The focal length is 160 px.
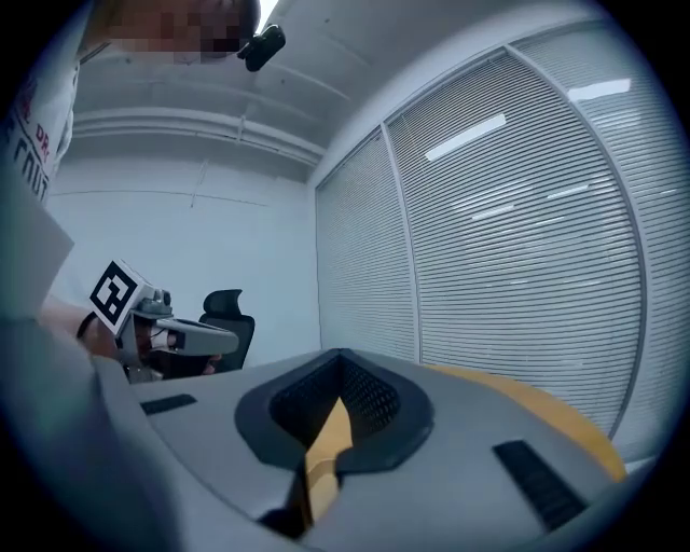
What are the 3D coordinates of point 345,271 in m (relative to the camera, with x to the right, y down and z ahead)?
(-0.001, -0.010, 1.378)

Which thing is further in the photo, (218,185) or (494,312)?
(218,185)

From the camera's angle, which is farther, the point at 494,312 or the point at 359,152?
the point at 359,152

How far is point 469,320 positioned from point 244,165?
2612 mm

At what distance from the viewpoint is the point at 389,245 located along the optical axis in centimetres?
101.5

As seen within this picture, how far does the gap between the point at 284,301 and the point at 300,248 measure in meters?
0.64

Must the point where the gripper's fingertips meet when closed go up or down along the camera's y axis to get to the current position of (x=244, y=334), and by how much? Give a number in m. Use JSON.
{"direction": "down", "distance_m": 0.293}

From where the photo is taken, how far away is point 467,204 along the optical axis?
2.082ft

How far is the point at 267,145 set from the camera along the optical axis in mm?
1444

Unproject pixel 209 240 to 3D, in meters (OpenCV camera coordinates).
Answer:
(-1.362, -0.314, 1.340)

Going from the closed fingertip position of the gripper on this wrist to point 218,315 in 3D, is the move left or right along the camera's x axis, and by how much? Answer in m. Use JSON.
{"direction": "left", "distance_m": 0.800}

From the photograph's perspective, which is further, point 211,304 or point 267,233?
point 267,233

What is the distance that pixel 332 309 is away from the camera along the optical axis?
1.52 m

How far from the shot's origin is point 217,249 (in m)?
1.37

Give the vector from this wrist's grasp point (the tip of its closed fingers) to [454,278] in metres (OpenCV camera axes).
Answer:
(0.527, -0.022, 0.589)

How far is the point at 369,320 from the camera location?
113.6 cm

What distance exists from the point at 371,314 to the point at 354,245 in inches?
21.84

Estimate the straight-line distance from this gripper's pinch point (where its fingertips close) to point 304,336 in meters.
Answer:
1.77

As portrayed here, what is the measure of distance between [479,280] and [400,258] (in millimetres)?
452

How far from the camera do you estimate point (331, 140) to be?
1625 millimetres

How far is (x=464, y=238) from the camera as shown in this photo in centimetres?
65.7

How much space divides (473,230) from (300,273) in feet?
5.36

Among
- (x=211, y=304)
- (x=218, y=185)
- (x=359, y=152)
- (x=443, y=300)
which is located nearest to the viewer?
(x=443, y=300)

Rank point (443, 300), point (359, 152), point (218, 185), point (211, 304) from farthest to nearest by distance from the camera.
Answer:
point (218, 185) → point (359, 152) → point (211, 304) → point (443, 300)

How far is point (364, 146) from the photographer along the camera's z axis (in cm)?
121.2

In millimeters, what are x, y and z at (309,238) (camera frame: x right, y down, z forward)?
(-422, -396, 1876)

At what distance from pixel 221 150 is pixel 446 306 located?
2805mm
